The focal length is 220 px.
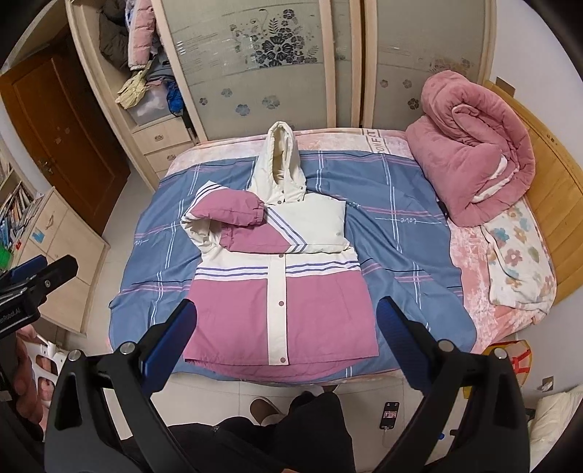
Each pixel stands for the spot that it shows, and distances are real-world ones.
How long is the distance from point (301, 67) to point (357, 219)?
0.816 meters

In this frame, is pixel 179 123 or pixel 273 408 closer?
pixel 273 408

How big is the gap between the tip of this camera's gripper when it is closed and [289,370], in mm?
523

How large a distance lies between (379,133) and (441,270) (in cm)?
84.4

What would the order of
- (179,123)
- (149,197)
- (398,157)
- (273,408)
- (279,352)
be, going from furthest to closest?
1. (149,197)
2. (179,123)
3. (398,157)
4. (273,408)
5. (279,352)

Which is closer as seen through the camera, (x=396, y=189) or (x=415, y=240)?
(x=415, y=240)

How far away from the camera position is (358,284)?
0.622 m

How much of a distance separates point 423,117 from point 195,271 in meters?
1.247

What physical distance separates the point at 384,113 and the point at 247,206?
99.8cm

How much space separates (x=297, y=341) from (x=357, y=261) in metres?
0.302

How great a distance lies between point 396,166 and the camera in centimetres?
91.8

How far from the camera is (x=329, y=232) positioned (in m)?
0.714

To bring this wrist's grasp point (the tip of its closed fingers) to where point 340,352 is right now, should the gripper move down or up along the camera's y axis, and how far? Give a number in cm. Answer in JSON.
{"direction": "down", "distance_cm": 27.0}

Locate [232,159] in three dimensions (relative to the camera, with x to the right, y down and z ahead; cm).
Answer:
(-28.2, -39.8, 107.2)

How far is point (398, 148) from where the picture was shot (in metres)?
1.004

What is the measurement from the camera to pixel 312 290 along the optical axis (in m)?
0.634

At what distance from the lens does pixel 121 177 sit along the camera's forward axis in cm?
197.4

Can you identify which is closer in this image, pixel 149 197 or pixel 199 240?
pixel 199 240

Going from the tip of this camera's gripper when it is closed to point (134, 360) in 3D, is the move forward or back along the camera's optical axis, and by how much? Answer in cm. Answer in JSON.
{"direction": "back", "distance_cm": 6.5}

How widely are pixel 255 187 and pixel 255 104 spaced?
1.920ft

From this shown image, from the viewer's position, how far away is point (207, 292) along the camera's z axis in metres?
0.651

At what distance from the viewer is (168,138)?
1253mm

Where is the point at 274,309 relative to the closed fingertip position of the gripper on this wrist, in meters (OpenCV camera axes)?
(-0.039, 0.168, 0.486)

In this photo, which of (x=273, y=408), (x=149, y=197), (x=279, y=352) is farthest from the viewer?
(x=149, y=197)

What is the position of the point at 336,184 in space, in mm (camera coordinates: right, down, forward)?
(199, -215, 886)

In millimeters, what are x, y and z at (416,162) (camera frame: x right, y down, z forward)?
(634, -372, 933)

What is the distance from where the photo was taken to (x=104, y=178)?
5.492 ft
